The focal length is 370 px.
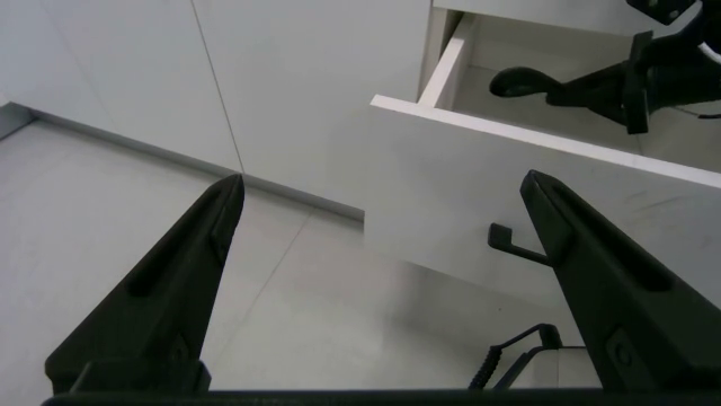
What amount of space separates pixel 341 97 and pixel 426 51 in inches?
6.47

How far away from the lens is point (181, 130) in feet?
2.760

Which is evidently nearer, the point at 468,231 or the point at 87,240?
the point at 468,231

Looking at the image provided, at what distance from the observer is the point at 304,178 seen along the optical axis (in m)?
0.787

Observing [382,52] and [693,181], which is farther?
[382,52]

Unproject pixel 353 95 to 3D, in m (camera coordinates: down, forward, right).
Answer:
(-0.183, 0.593, -0.009)

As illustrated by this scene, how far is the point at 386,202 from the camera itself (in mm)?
391

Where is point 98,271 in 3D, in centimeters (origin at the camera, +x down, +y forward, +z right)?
(14.3, 84.2, -59.8)

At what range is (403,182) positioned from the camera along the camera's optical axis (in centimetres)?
35.9

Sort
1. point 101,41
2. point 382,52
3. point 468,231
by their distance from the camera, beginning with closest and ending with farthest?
1. point 468,231
2. point 382,52
3. point 101,41

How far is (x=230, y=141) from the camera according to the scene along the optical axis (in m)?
0.800

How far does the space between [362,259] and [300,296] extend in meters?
0.157

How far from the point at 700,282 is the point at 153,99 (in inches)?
36.86

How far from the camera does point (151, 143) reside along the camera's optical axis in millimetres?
931

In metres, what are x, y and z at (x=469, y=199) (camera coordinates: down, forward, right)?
(-0.009, 0.343, 0.103)

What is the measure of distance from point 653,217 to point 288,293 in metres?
0.650

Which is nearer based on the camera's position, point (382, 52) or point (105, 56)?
point (382, 52)

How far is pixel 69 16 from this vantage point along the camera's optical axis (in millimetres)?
719

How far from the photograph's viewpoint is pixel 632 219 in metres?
0.294

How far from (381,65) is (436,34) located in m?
0.095

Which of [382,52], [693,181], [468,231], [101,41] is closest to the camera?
[693,181]

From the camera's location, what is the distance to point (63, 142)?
1096 mm

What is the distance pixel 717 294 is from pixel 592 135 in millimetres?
246
